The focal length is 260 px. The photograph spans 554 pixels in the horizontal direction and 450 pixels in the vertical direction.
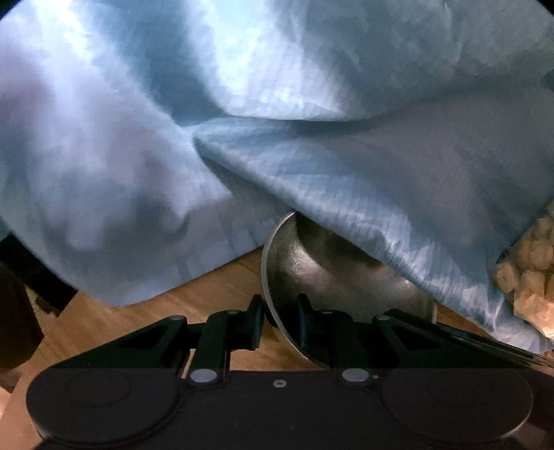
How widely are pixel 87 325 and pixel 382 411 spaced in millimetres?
157

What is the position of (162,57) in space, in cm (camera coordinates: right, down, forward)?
(-5.5, -8.4, 9.1)

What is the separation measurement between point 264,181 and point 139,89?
84 millimetres

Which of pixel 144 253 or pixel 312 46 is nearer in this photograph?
pixel 312 46

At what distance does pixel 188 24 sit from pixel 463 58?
0.463ft

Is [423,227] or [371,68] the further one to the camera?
[423,227]

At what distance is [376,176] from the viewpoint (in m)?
0.139

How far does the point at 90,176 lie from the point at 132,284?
6.7cm

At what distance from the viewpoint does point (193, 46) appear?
0.293 feet

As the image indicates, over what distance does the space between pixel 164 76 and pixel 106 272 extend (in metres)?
0.113

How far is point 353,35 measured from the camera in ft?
0.310

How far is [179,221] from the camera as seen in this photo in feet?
0.482

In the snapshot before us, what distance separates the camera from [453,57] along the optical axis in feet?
0.300

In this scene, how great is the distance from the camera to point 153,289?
140 millimetres

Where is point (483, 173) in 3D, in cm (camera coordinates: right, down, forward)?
(13.7, -4.4, 13.2)

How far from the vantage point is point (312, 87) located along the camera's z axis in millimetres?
117

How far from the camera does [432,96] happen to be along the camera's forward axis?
4.60 inches

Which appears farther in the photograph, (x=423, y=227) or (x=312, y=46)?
(x=423, y=227)

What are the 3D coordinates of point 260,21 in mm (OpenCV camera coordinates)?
(-9, -100, 89)

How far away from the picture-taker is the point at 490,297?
0.119m

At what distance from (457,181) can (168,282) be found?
194 mm
